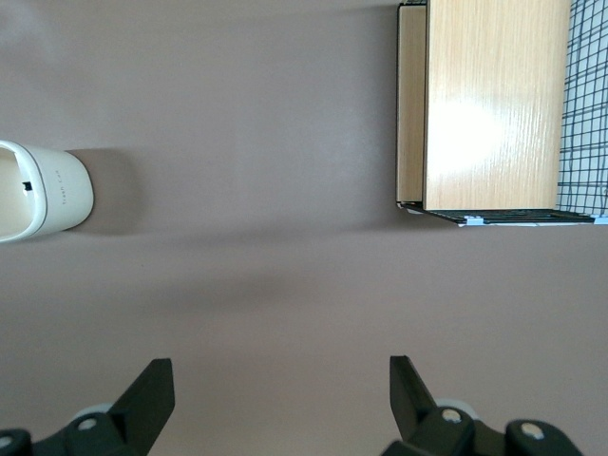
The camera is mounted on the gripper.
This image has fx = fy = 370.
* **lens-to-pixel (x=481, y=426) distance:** 98 millimetres
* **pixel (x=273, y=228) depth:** 599 millimetres
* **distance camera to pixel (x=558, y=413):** 633 millimetres
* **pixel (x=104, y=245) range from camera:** 605 millimetres
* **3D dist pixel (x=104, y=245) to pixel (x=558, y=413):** 829 millimetres
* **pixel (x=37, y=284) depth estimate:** 614 millimetres
